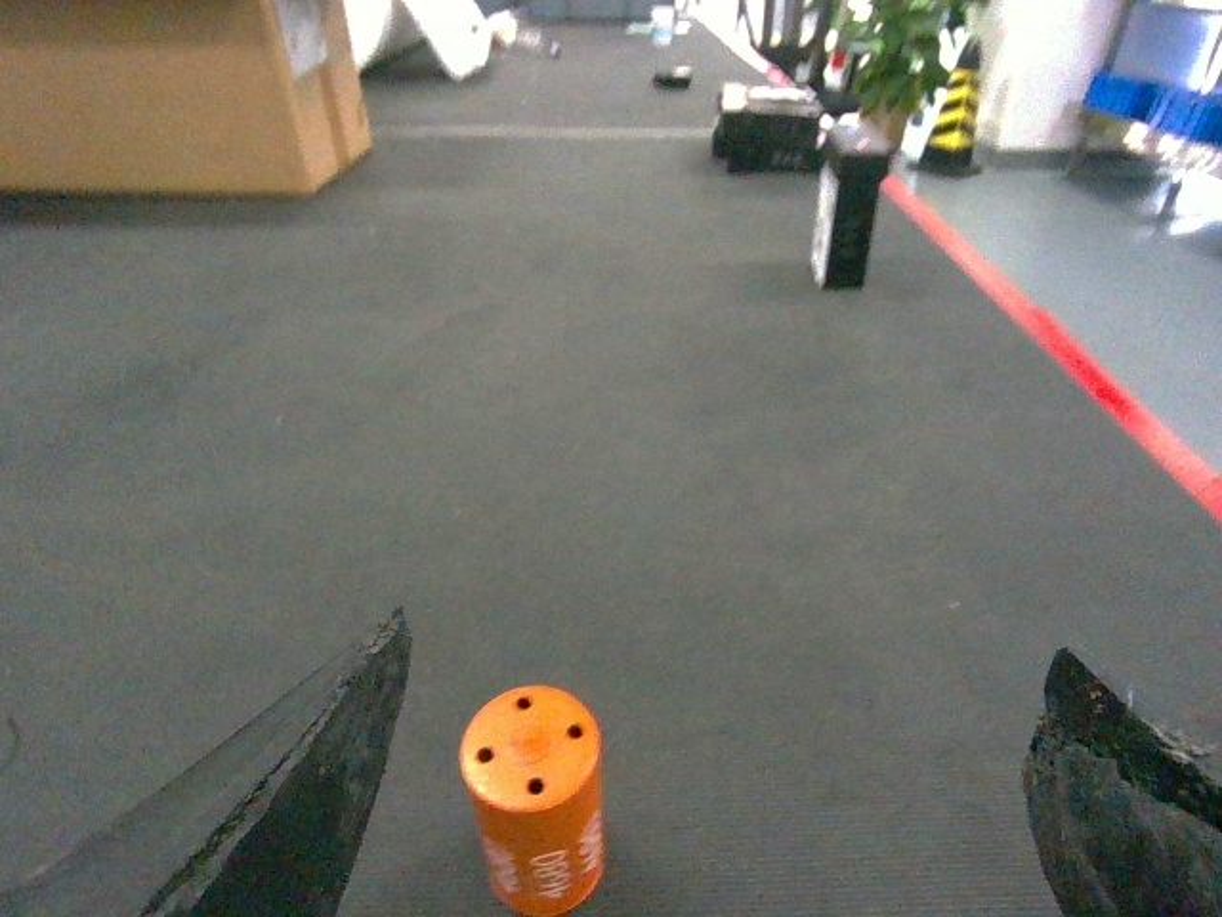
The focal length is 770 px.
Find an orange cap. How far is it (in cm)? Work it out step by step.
Pixel: (531, 746)
Endpoints: (475, 802), (601, 800)
Size in pixels = sqrt((601 - 475)**2 + (802 - 800)**2) = 126 px
Actual size ~ 4.2 cm
Distance = focal length * actual size / size in pixels = 770 * 4.2 / 126 = 25.7 cm
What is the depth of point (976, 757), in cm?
33.2
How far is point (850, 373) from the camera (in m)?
0.617
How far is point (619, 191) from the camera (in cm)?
101.1
